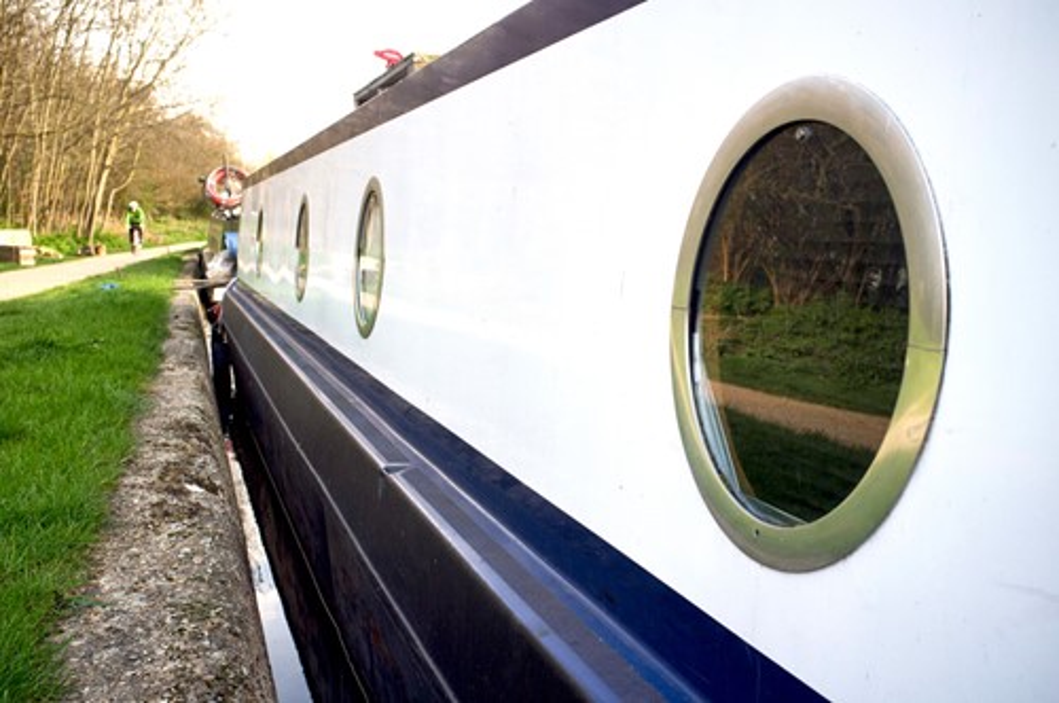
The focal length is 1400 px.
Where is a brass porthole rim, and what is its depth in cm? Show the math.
Position in the image: (920, 352)
Endpoints: (810, 568), (844, 81)
Size in pixels = √((844 - 810)² + (568 - 81)²) = 488 px
Physical size ≈ 43.0 cm
Distance = focal length · physical size / size in pixels = 1400 · 43.0 / 488 = 123.4 cm
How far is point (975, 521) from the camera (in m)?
1.130
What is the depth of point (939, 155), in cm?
116.4
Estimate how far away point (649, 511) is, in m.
1.582
